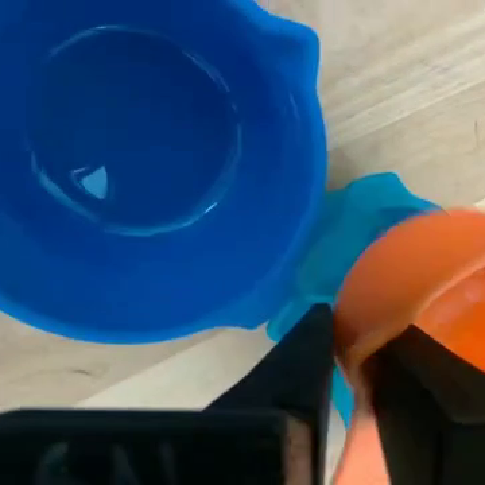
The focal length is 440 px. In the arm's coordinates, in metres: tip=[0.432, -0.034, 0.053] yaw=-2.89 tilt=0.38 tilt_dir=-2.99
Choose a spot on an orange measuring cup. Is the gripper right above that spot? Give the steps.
Orange measuring cup: pixel (412, 283)
Where the gripper would land: (325, 297)
Gap right in the picture ≈ 0.004 m
Gap up in the picture ≈ 0.019 m
Picture right, in the arm's axes = (cos(yaw), sin(yaw)) = (cos(-2.89), sin(-2.89)) = (-0.969, -0.249)
Picture up, in the arm's axes = (-sin(yaw), cos(yaw)) = (0.249, -0.969)
Move = gap right × picture right + gap up × picture up = 0.004 × (-0.969, -0.249) + 0.019 × (0.249, -0.969) = (0.001, -0.019) m
Goal = tip + move = (0.432, -0.034) + (0.001, -0.019) = (0.433, -0.053) m
Length of the move = √(0.001² + (-0.019)²) = 0.019 m
Lined up (within 0.02 m)? 0.019 < 0.02, so yes
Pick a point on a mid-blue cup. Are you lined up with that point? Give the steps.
Mid-blue cup: pixel (99, 127)
Where the gripper would land: (325, 297)
Gap right in the picture ≈ -0.052 m
Gap up in the picture ≈ 0.043 m
Picture right, in the arm's axes = (cos(yaw), sin(yaw)) = (cos(-2.89), sin(-2.89)) = (-0.969, -0.249)
Picture up, in the arm's axes = (-sin(yaw), cos(yaw)) = (0.249, -0.969)
Move = gap right × picture right + gap up × picture up = -0.052 × (-0.969, -0.249) + 0.043 × (0.249, -0.969) = (0.061, -0.029) m
Goal = tip + move = (0.432, -0.034) + (0.061, -0.029) = (0.493, -0.063) m
Length of the move = √(0.061² + (-0.029)²) = 0.068 m
Lined up (within 0.02 m)? 0.068 ≥ 0.02, so no
